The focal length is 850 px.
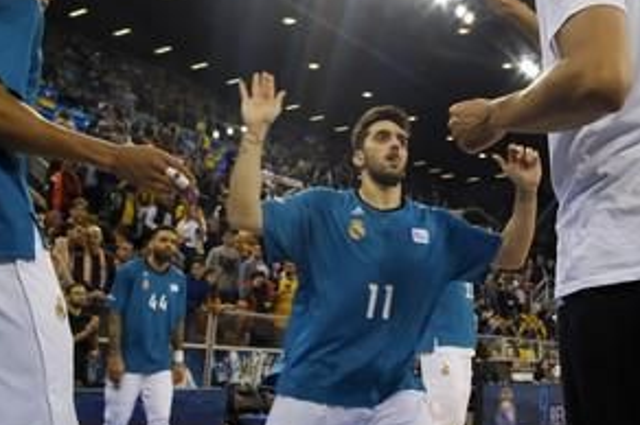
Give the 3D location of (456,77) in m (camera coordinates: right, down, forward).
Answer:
(3.60, -3.53, 21.74)

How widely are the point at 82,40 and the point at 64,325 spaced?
18.1 m

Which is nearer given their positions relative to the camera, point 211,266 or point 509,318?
point 211,266

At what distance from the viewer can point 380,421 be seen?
3.31 metres

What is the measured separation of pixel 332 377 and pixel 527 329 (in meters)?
17.4

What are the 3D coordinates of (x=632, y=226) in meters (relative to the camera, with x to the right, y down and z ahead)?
(0.62, 0.03, 1.62)

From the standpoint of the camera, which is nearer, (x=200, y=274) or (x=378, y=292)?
(x=378, y=292)

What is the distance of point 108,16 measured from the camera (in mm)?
18346

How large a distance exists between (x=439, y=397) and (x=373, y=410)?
4230 millimetres

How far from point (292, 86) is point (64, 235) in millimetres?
11913

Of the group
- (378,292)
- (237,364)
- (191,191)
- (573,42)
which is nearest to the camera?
(573,42)

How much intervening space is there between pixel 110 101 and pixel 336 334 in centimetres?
1635

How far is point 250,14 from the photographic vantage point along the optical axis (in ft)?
59.0

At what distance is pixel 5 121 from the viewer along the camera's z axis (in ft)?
7.00

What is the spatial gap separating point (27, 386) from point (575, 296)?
1.28 meters

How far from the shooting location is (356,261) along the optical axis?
348 cm

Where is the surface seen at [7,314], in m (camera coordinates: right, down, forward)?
(-0.72, 0.23, 2.13)

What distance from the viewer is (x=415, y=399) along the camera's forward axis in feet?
11.0

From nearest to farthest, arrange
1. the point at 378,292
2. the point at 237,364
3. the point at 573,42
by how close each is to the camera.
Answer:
the point at 573,42 → the point at 378,292 → the point at 237,364

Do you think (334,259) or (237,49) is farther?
(237,49)

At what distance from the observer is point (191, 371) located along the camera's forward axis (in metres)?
10.1

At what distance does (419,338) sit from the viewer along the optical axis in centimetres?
345

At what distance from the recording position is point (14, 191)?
226cm
